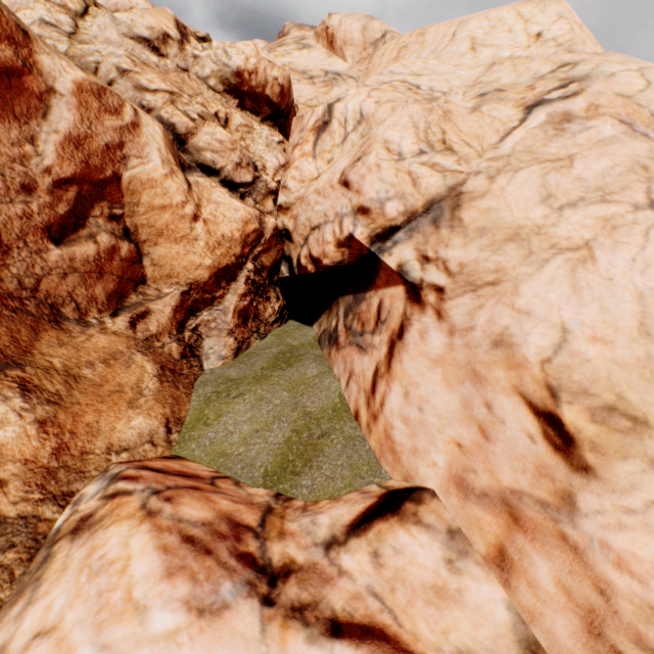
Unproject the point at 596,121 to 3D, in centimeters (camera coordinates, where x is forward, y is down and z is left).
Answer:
(717, -451, -590)

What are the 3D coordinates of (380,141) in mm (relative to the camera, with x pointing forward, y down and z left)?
(8984, -5096, -1474)

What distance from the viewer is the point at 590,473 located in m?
4.52

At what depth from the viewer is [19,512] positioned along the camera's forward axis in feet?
17.5

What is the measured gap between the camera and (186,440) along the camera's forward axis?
29.1 feet

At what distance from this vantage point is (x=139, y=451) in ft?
25.4

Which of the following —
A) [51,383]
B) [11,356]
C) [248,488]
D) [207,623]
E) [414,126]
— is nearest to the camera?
[207,623]

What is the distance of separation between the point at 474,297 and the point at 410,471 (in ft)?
12.7

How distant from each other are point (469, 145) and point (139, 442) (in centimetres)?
1087

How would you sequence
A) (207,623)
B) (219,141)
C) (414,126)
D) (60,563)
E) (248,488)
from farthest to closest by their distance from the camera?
(219,141) > (414,126) > (248,488) > (60,563) > (207,623)

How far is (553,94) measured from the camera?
8125 mm

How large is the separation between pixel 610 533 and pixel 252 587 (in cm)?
506

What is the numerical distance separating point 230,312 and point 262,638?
8.79 m

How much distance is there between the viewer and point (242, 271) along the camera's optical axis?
1108cm

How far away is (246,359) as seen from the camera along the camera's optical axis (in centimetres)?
1223

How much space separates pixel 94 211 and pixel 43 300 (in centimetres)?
232

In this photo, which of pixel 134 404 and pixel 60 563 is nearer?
pixel 60 563

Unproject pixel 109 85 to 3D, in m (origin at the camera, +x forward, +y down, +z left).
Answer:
(9.01, -6.66, 5.98)

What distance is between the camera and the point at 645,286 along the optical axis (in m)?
5.23

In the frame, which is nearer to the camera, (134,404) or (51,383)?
(51,383)

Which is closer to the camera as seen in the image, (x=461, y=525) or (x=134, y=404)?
(x=461, y=525)

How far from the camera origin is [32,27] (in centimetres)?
881

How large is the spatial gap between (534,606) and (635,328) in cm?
433
